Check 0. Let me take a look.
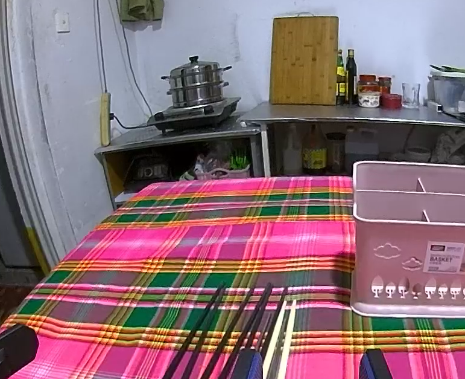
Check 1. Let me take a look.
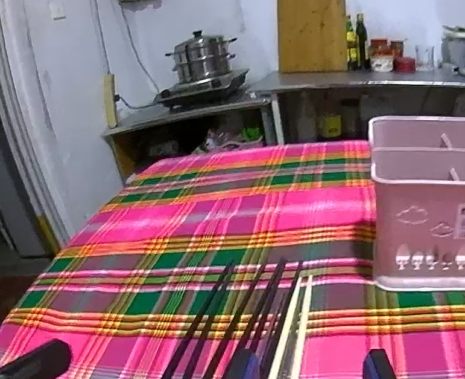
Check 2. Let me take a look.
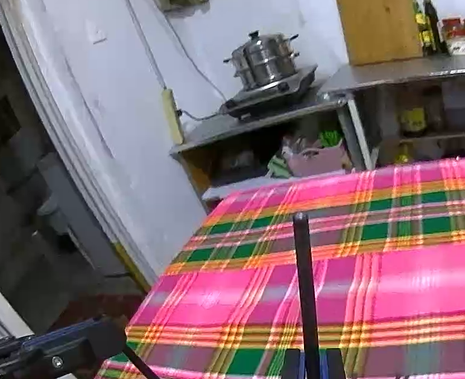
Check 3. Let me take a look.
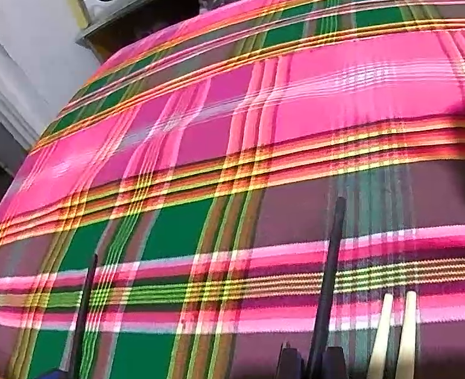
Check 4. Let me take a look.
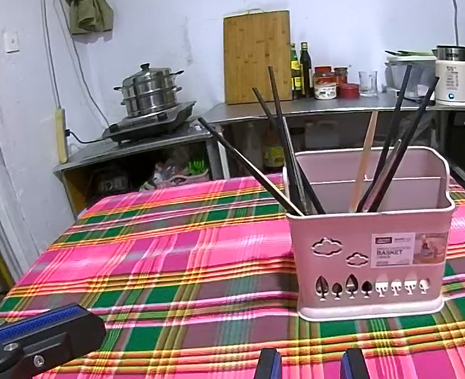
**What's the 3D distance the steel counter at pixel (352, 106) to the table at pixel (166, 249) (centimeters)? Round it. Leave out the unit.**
104

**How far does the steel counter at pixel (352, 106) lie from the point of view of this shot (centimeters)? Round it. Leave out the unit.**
133

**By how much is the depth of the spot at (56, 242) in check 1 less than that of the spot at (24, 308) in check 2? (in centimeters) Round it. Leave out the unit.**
109

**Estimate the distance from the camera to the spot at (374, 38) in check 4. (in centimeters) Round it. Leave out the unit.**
159

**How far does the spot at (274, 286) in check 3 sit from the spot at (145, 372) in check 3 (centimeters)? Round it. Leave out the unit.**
7

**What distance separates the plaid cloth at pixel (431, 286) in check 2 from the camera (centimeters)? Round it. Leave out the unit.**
33

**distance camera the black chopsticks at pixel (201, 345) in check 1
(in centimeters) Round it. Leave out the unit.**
31

